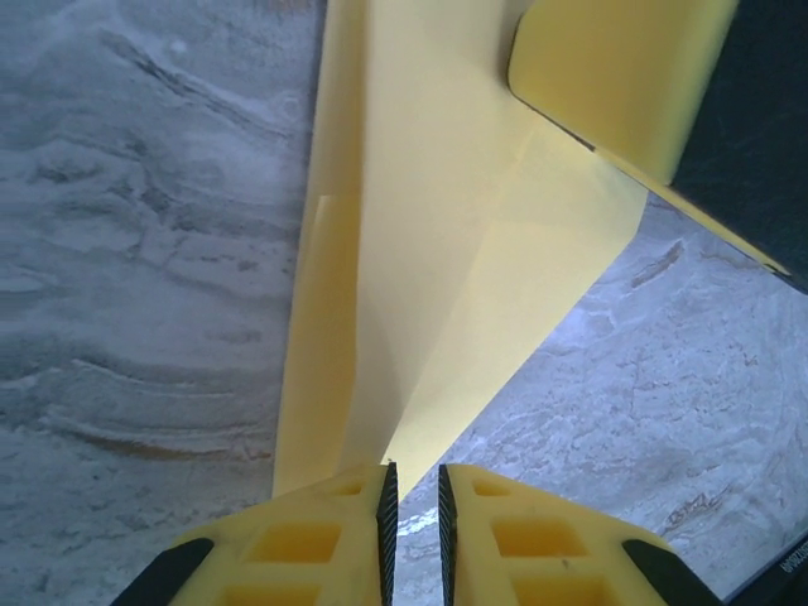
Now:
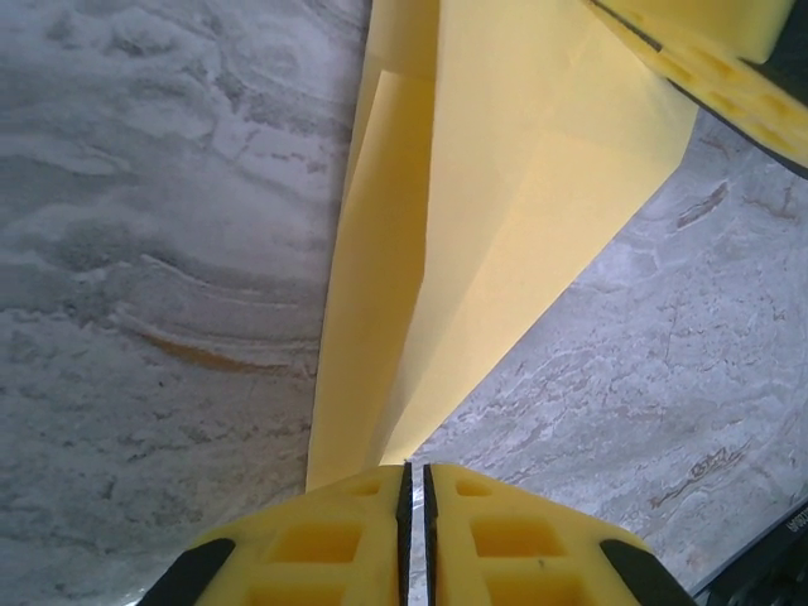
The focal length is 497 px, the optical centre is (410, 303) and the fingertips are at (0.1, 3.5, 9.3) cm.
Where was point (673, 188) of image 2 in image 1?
[625, 251]
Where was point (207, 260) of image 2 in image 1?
[139, 359]
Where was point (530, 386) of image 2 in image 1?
[485, 451]
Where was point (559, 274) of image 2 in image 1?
[519, 347]
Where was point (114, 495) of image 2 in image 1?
[49, 587]
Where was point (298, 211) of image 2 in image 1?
[231, 307]
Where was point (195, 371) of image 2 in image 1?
[130, 463]
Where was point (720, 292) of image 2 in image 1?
[684, 344]
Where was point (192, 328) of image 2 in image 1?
[126, 423]
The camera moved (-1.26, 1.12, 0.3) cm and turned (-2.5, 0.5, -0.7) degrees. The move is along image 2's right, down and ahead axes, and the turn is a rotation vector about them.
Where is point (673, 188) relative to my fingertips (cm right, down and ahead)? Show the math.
Match in image 1: (625, 251)
Lens distortion: small
With the camera's turn undone = (625, 251) rotated by (2.5, -0.5, 0.7) degrees = (622, 232)
Disparity in x = 622 - 673 = -51 px
Pixels from centre = 622 - 410 = 212 px
Depth = (focal length * move right - pixels from centre * move ahead) / disparity = (497 * (-1.26) - 212 * 0.3) / (-51) = (-626.22 - 63.6) / (-51) = -689.82 / (-51) = 13.5 cm
Right of the camera = (x - centre x) * depth / focal length = (673 - 410) * 13.5 / 497 = 7.1 cm
Down from the camera = (y - centre y) * depth / focal length = (188 - 303) * 13.5 / 497 = -3.1 cm
From the fingertips = (right, down, depth) - fingertips = (7.1, -3.1, 13.5) - (0.1, 3.5, 9.3) = (7.0, -6.6, 4.2) cm
Is that point where the fingertips would close? no
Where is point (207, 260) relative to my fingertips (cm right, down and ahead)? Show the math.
Match in image 1: (139, 359)
Lens distortion: small
With the camera's turn undone = (139, 359) rotated by (2.5, -0.5, 0.7) degrees = (134, 334)
Disparity in y = 334 - 260 = 74 px
Pixels from centre = 334 - 303 = 31 px
Depth = (focal length * move down - pixels from centre * move ahead) / disparity = (497 * 1.12 - 31 * 0.3) / 74 = (556.64 - 9.3) / 74 = 547.34 / 74 = 7.4 cm
Right of the camera = (x - centre x) * depth / focal length = (207 - 410) * 7.4 / 497 = -3.0 cm
Down from the camera = (y - centre y) * depth / focal length = (260 - 303) * 7.4 / 497 = -0.6 cm
From the fingertips = (right, down, depth) - fingertips = (-3.0, -0.6, 7.4) - (0.1, 3.5, 9.3) = (-3.1, -4.1, -1.9) cm
Is that point where the fingertips would close? no
